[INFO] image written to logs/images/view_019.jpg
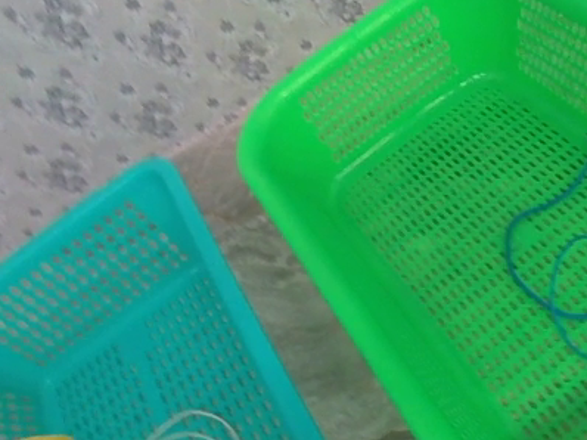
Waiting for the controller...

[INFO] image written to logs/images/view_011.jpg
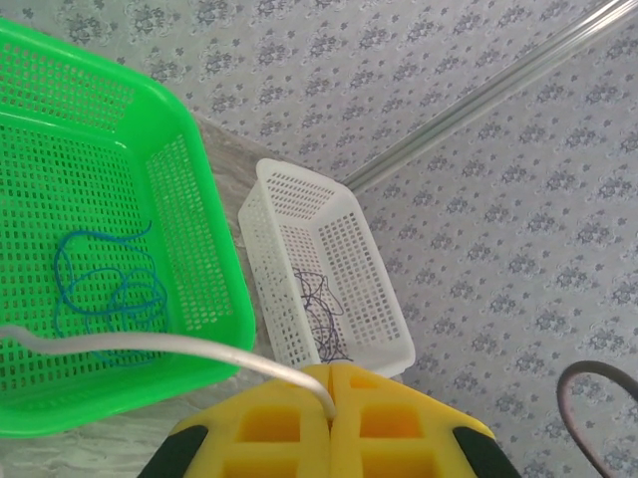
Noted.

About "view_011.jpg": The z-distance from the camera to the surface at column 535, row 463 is 68 centimeters.
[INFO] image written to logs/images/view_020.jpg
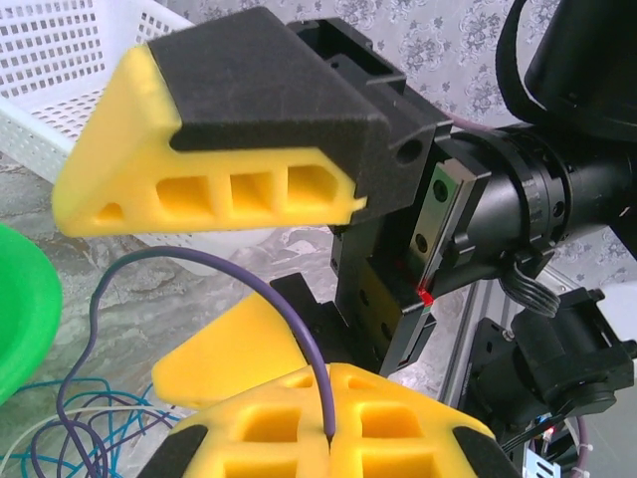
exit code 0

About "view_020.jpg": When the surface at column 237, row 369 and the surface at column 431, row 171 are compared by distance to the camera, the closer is the surface at column 431, row 171.
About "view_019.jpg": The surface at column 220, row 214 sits 56 centimeters from the camera.
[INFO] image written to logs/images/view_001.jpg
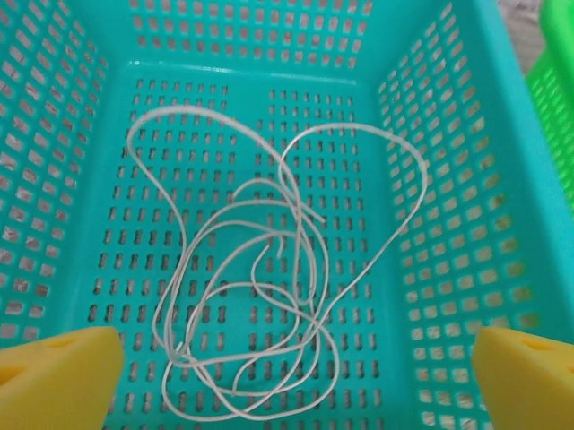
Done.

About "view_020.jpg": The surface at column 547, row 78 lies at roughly 13 centimeters from the camera.
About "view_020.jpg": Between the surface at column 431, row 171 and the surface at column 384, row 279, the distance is 4 centimeters.
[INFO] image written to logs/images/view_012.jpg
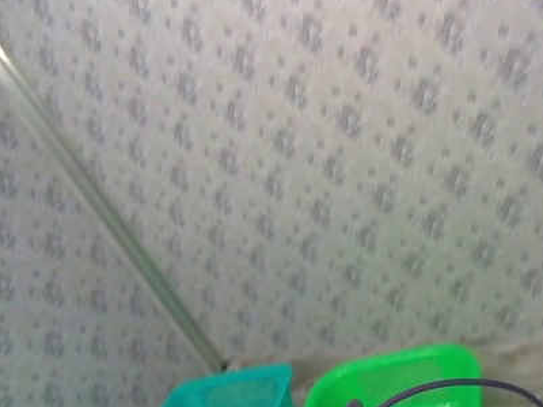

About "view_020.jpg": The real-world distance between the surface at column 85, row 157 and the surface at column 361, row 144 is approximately 5 centimeters.
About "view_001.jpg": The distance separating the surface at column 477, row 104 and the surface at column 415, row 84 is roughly 6 centimeters.
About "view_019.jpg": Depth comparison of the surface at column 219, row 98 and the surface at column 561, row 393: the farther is the surface at column 219, row 98.
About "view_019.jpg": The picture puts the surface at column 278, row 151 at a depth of 46 centimeters.
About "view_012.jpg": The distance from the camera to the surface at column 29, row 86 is 99 centimeters.
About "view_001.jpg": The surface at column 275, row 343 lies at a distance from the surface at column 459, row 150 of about 15 centimeters.
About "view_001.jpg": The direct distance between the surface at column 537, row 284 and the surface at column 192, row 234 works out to 18 centimeters.
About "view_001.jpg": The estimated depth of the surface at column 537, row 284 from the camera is 14 centimeters.
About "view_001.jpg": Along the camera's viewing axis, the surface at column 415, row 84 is 23 centimeters out.
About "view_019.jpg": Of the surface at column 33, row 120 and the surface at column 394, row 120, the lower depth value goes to the surface at column 394, row 120.
